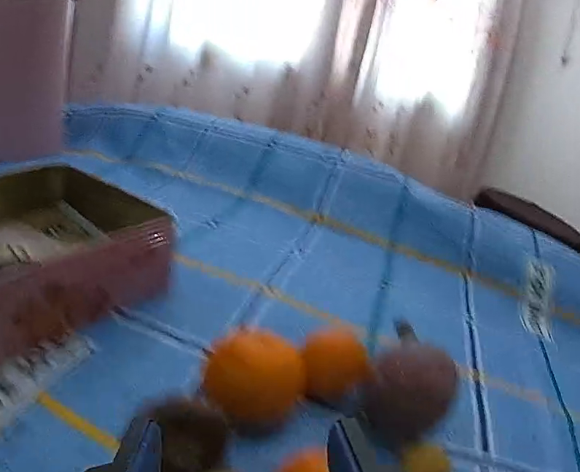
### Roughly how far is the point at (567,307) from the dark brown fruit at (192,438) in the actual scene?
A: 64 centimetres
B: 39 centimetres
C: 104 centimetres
B: 39 centimetres

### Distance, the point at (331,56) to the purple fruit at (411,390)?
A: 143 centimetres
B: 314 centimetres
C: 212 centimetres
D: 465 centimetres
A: 143 centimetres

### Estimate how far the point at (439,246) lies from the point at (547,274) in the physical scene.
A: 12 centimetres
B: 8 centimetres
A: 12 centimetres

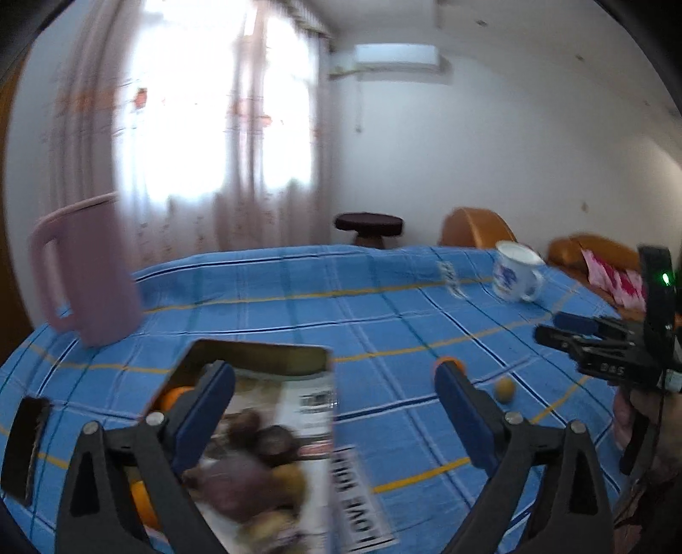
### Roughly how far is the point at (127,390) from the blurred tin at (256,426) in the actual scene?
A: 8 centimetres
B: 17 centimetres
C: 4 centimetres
B: 17 centimetres

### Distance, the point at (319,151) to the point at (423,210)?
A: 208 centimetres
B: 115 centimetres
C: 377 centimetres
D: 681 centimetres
B: 115 centimetres

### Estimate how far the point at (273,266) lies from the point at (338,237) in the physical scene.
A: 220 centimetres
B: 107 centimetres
A: 220 centimetres

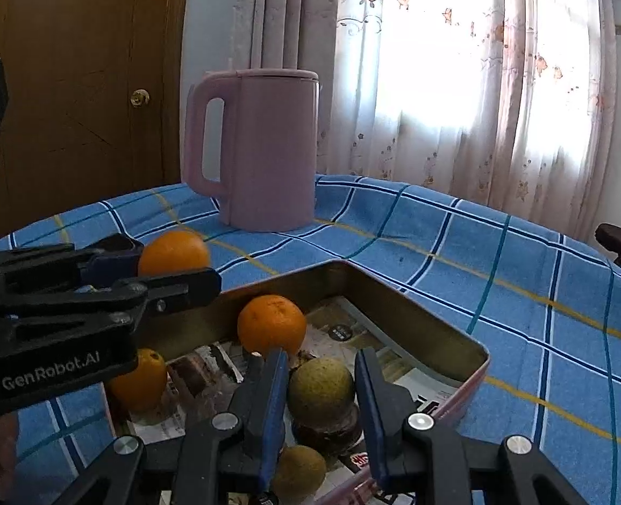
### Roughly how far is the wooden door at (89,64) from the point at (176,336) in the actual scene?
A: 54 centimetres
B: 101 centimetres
B: 101 centimetres

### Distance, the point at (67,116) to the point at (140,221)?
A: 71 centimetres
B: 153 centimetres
A: 71 centimetres

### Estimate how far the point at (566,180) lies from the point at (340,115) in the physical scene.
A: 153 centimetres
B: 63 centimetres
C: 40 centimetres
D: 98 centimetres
A: 153 centimetres

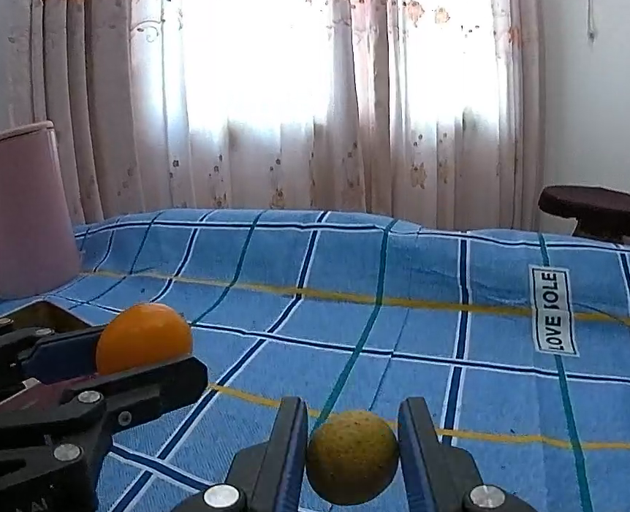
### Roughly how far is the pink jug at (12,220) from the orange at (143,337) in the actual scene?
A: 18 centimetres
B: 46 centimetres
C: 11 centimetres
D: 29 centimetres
B: 46 centimetres

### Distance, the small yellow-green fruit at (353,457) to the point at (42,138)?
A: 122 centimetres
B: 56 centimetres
B: 56 centimetres

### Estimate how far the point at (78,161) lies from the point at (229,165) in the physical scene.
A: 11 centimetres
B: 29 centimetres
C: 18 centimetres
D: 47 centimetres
D: 47 centimetres

